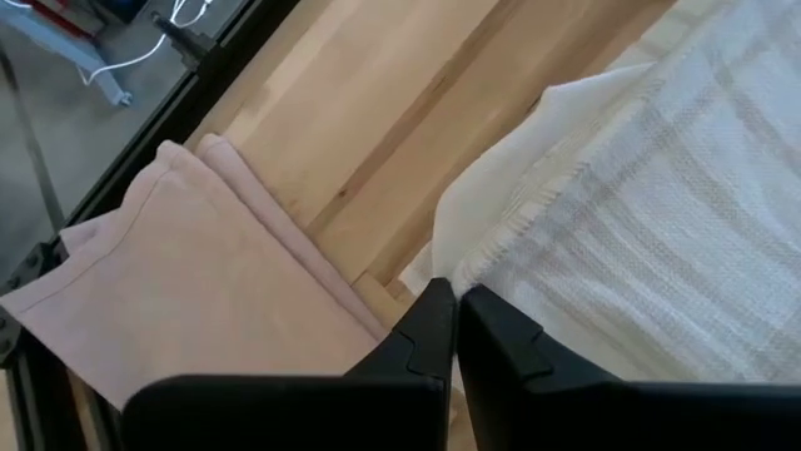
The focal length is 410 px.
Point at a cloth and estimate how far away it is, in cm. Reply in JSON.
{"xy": [182, 296], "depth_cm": 23.2}
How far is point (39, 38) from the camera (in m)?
1.835
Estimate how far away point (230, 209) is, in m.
0.239
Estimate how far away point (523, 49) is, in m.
0.192
